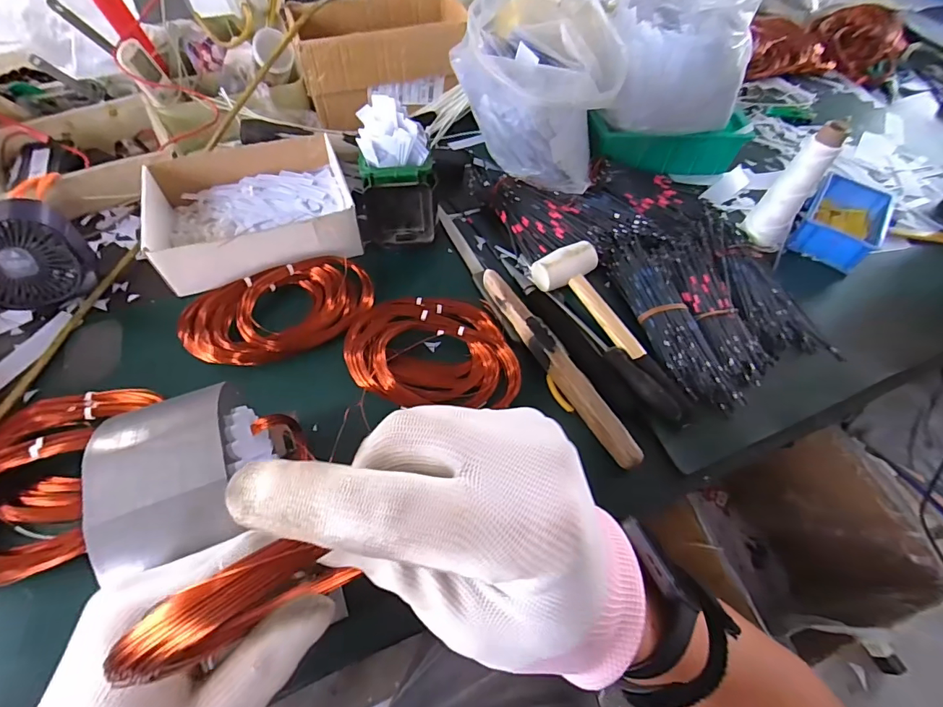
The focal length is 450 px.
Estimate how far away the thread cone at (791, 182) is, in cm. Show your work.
Edges: (836, 120), (759, 250)
Physical span ≈ 20.2 cm
Apparent span = √((836 − 759)² + (250 − 120)²) = 151 px
Depth = focal length × physical span / apparent span = 450 × 20.2 / 151 = 60.2 cm
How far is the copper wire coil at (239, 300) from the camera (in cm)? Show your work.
Edges: (182, 346), (370, 281)
Physical span ≈ 24.1 cm
Apparent span = √((370 − 182)² + (346 − 281)²) = 199 px
Depth = focal length × physical span / apparent span = 450 × 24.1 / 199 = 54.5 cm
